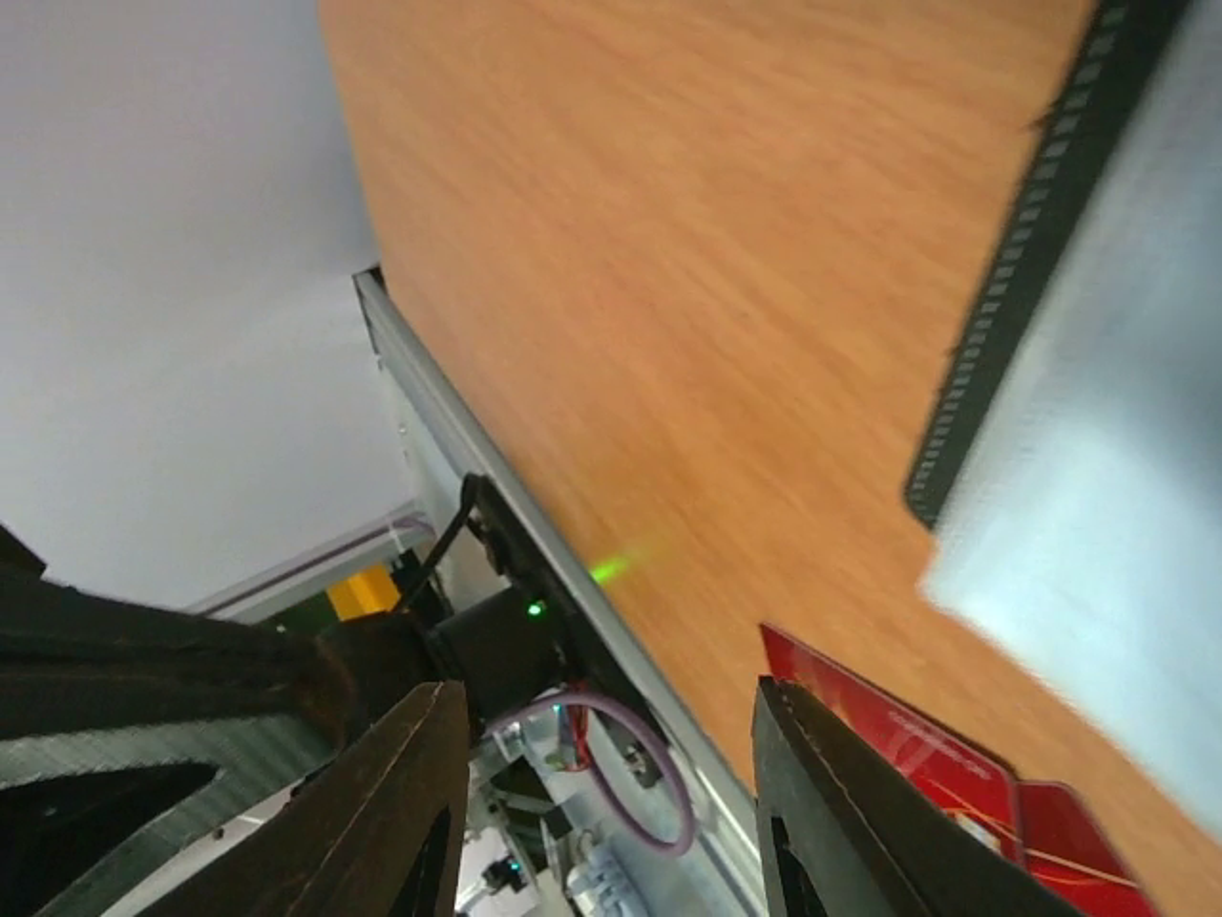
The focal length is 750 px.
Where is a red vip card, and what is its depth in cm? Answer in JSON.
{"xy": [961, 778], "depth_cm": 17.0}
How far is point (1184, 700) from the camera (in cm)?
10.1
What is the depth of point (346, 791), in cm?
6.5
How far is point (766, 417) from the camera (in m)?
0.180
